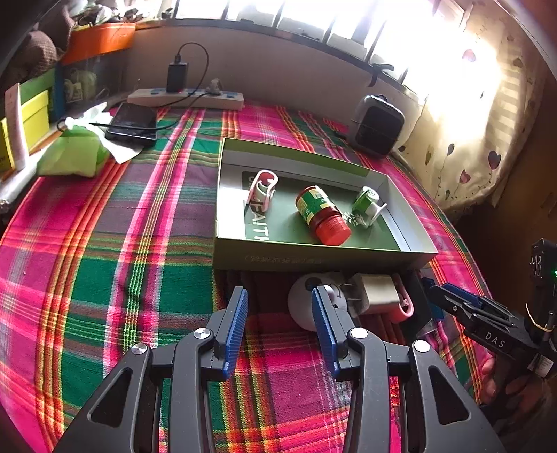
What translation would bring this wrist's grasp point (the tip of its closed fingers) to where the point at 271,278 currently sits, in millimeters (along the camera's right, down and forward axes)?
(-5, -3, 32)

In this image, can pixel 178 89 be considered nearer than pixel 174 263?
No

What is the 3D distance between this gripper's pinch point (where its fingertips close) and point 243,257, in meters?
0.03

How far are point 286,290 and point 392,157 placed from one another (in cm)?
56.0

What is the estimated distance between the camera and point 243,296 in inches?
4.25

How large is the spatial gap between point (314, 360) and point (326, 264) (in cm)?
7.4

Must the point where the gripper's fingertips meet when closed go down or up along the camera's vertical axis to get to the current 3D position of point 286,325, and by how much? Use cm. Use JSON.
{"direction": "down", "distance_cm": 2.7}

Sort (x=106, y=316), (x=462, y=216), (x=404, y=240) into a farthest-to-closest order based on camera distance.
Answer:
(x=462, y=216), (x=404, y=240), (x=106, y=316)

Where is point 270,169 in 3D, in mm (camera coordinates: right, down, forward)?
(-9, -82, 254)

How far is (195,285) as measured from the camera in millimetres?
140

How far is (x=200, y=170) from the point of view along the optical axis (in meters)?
0.22

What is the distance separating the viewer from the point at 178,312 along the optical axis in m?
0.12

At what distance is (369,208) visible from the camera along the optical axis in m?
0.23

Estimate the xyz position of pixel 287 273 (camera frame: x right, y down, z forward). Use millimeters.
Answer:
(8, 29, 169)

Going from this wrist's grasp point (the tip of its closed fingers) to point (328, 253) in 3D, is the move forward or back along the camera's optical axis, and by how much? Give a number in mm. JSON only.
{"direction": "forward", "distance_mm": 23}

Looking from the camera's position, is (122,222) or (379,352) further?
(122,222)

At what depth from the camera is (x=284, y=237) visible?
19.1 centimetres

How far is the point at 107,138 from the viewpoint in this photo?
0.592 ft

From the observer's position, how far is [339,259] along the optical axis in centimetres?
16.3

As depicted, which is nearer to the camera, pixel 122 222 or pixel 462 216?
pixel 122 222

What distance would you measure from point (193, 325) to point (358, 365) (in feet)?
0.34

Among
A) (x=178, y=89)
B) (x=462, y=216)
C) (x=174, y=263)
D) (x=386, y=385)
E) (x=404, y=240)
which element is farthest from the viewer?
(x=462, y=216)

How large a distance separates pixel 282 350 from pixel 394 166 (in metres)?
0.52

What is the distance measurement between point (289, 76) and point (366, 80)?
0.754 ft

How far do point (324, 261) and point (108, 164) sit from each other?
0.869ft

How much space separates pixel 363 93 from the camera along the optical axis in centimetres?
49.9

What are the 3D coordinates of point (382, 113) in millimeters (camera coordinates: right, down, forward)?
(224, -265, 366)
